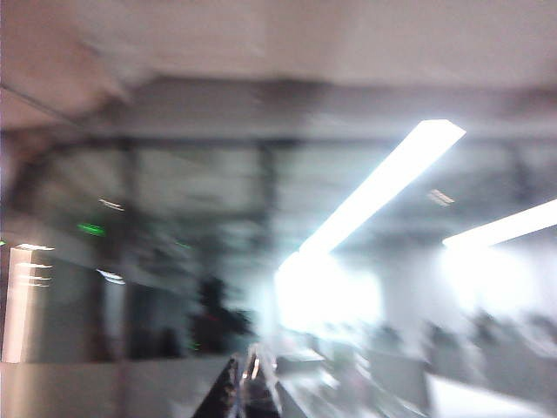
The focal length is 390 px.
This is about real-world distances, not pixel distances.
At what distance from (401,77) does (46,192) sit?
8.027 ft

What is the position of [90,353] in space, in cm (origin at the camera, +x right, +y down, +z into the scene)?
(-126.9, 95.8, 262.3)

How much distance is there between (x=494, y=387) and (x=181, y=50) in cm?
276.0

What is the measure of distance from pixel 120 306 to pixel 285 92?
1877 millimetres

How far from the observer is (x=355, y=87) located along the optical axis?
2.063 m

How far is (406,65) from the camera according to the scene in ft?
6.155

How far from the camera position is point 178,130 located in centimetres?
247.3

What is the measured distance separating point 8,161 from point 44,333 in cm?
113.7

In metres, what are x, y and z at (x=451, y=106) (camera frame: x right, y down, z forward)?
(0.939, -0.566, 2.228)

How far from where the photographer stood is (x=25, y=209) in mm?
2665

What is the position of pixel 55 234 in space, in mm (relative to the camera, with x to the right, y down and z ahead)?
(-1586, 187, 2765)

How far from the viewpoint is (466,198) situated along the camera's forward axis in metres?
3.356

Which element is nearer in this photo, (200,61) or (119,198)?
(200,61)

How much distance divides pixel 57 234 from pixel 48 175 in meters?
0.423

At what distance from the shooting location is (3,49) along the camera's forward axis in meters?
1.720

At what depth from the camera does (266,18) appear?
158.2 cm

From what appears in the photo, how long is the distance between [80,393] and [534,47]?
285.4 cm

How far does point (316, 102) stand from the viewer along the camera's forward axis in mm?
2195

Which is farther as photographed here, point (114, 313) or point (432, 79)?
point (114, 313)

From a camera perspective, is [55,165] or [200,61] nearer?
[200,61]

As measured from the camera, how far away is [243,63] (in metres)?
1.870

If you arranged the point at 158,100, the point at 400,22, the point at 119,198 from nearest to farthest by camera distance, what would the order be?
1. the point at 400,22
2. the point at 158,100
3. the point at 119,198

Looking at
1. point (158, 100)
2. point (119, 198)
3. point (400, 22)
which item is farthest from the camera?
point (119, 198)
